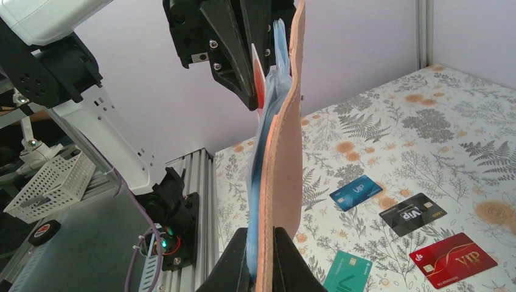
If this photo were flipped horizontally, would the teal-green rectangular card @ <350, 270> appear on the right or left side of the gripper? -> Left
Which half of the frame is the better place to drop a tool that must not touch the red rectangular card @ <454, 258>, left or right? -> Left
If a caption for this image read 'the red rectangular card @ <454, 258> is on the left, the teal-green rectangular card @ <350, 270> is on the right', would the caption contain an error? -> Yes
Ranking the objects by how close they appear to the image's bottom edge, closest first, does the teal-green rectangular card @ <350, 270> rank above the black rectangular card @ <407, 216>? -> Yes
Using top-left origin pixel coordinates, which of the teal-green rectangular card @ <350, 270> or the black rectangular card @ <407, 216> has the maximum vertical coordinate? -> The teal-green rectangular card
